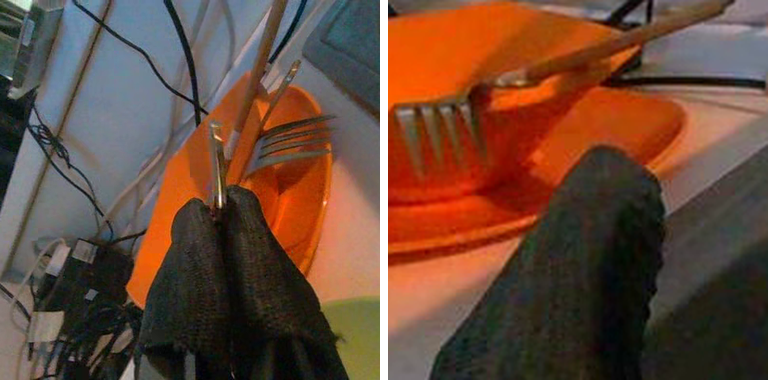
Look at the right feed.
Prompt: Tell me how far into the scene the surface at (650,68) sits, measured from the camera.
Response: 20.0 inches

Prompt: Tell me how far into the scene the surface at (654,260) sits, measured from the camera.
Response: 3.8 inches

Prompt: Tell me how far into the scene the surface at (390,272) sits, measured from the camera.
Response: 11.8 inches

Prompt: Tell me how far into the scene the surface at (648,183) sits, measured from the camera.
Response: 4.0 inches

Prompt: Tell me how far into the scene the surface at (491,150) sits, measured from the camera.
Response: 12.3 inches

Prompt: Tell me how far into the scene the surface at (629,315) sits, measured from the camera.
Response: 3.1 inches

